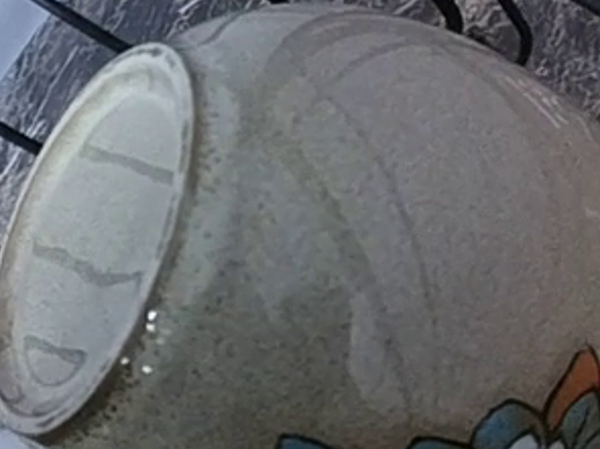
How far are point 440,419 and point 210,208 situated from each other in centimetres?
3.1

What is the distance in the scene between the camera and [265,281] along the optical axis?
0.218 feet

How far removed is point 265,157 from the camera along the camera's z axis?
69 mm

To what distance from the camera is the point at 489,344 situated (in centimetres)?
7.0

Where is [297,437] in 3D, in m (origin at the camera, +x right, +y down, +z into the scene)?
(0.000, 0.021, 0.066)

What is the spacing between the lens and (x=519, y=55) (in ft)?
0.544

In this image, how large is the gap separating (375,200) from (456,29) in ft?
0.413

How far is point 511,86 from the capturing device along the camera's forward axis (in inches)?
3.36

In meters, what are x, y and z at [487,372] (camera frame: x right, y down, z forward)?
(0.019, 0.015, 0.070)

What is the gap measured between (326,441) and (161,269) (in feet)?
0.077

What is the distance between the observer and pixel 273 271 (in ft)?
0.219

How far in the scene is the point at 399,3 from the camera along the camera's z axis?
0.195 m

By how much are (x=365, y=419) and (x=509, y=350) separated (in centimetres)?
1.7

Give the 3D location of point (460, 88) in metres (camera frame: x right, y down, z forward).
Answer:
(0.019, -0.016, 0.080)

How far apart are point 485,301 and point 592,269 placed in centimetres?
1.7

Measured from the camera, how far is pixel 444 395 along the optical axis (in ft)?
0.223

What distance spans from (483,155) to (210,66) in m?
0.032

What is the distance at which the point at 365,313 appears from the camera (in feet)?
0.220
